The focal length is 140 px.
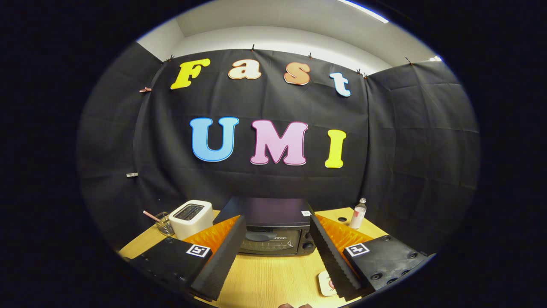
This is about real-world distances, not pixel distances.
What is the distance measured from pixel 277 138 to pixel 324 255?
838 millimetres

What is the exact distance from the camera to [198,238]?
0.265 feet

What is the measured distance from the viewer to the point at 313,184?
37.30 inches

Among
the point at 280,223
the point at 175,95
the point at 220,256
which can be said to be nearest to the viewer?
the point at 220,256

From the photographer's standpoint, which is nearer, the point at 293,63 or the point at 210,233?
the point at 210,233

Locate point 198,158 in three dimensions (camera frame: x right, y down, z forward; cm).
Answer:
(-49.8, -1.2, 77.9)

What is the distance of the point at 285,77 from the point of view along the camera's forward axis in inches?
34.93

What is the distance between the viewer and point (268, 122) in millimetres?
863

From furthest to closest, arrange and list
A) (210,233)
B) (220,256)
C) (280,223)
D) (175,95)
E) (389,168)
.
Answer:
(389,168)
(175,95)
(280,223)
(210,233)
(220,256)

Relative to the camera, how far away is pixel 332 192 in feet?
3.242

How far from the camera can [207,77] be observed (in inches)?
29.65

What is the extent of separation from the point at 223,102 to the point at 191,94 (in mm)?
268

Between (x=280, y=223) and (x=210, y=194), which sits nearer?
(x=280, y=223)

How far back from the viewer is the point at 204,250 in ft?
0.197

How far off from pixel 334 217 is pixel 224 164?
0.759m

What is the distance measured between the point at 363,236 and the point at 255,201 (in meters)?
0.516

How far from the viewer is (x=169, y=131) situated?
720 mm

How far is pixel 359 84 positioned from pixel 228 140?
1.394 metres

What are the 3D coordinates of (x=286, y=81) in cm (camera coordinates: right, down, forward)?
(6.4, -67.2, 89.0)

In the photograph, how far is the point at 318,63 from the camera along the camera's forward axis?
3.090 feet

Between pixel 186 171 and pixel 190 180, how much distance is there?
0.238 feet

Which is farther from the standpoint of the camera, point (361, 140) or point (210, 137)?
point (361, 140)

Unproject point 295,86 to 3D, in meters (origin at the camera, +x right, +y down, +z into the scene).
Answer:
(0.137, -0.626, 0.908)
